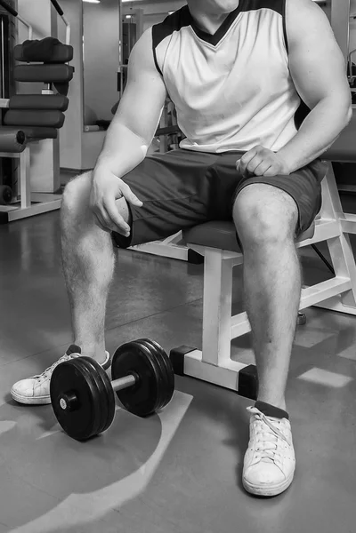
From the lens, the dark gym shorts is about 2.32 m away.
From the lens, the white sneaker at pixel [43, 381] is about 2.32 m away.
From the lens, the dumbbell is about 2.08 m away.
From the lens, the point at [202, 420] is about 2.26 m away.
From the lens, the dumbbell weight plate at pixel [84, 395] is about 2.09 m away.
